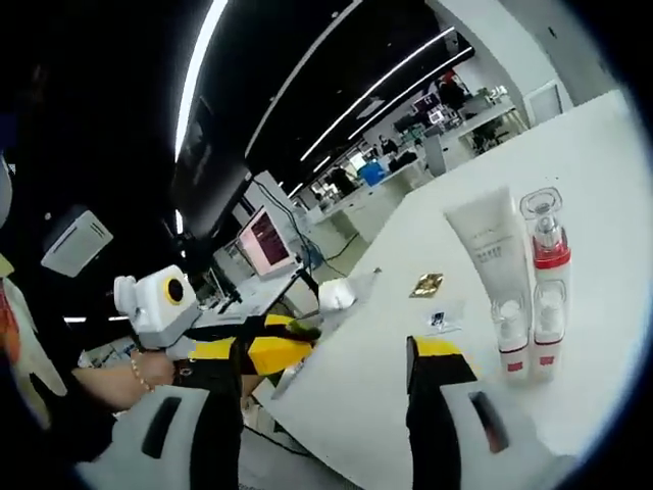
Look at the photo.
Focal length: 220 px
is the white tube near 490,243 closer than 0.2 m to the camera Yep
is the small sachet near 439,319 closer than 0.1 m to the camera Nope
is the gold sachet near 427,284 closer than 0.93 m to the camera Yep
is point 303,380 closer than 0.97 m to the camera Yep
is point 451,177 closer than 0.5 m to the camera Nope
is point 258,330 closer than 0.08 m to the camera Nope
